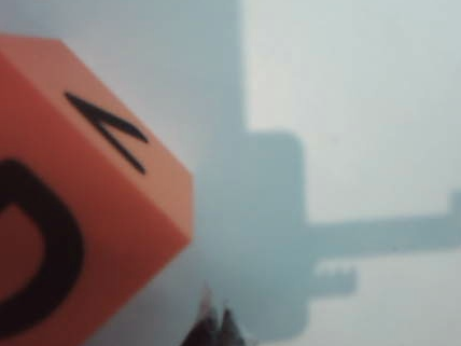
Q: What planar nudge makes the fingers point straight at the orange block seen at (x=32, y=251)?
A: 32 mm to the left and 18 mm up in the gripper's frame.
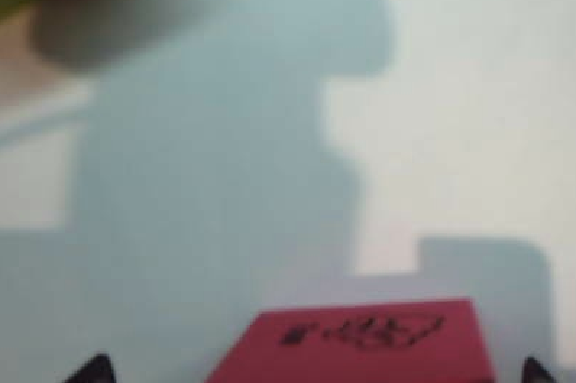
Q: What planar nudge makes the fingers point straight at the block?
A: 4 mm to the right and 13 mm down in the gripper's frame.
